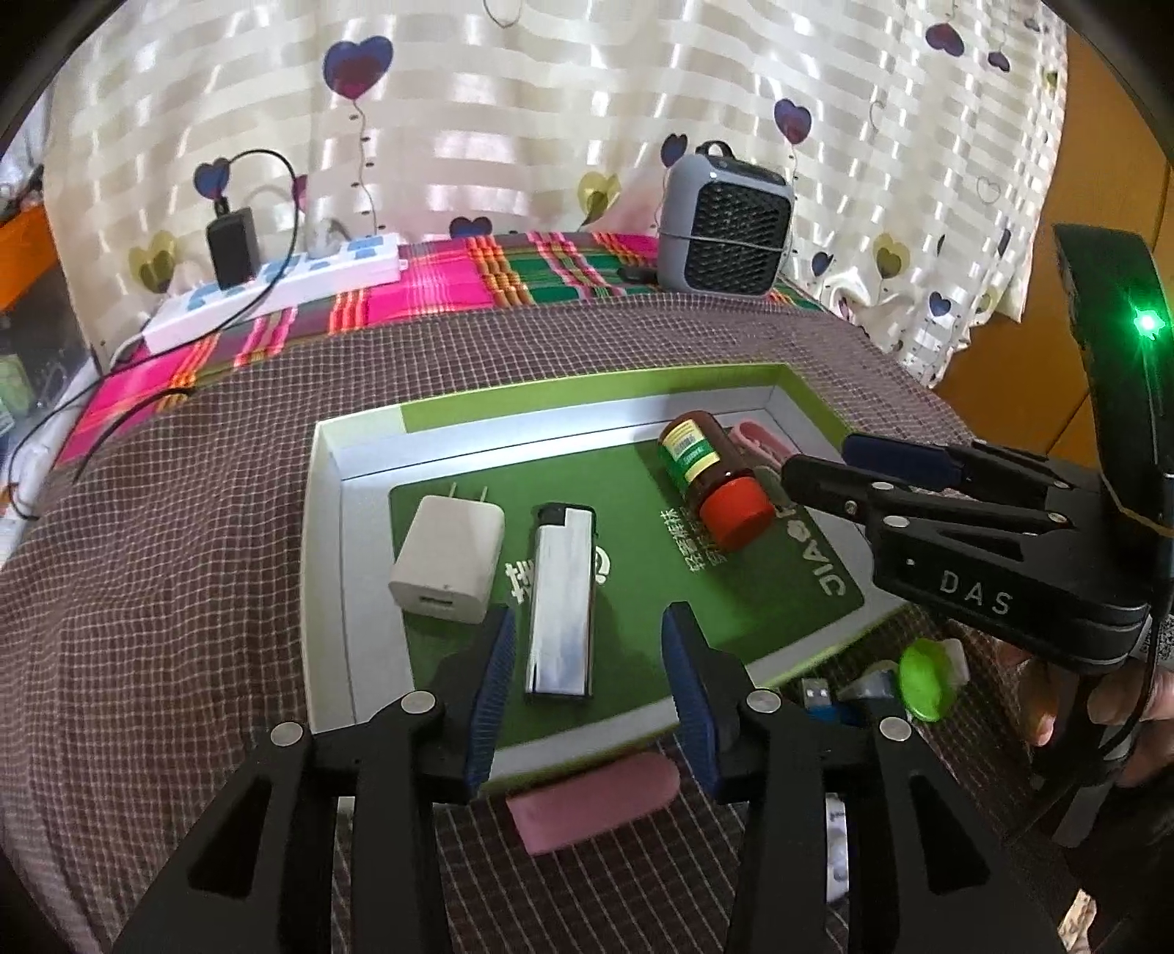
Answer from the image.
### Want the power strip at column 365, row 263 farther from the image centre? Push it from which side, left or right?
right

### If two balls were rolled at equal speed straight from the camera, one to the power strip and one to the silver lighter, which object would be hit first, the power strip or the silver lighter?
the silver lighter

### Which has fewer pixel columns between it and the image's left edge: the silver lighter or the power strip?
the power strip

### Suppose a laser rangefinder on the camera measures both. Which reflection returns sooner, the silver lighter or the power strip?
the silver lighter

